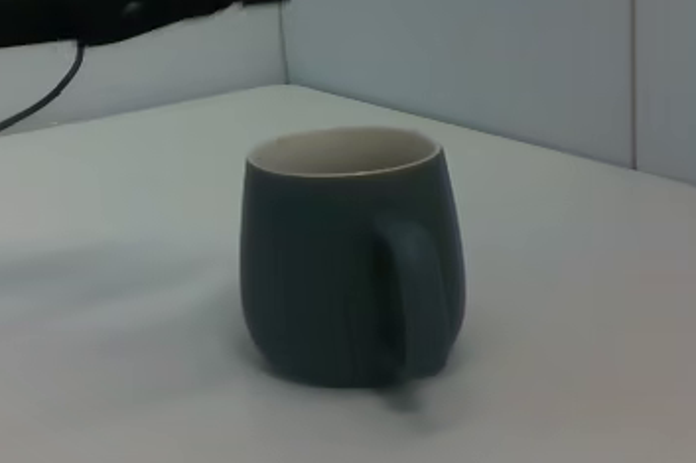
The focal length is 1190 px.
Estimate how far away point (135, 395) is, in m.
0.481
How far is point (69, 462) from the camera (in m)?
0.434
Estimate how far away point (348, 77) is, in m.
0.976
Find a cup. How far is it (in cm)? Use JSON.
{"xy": [353, 270], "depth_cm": 45.8}
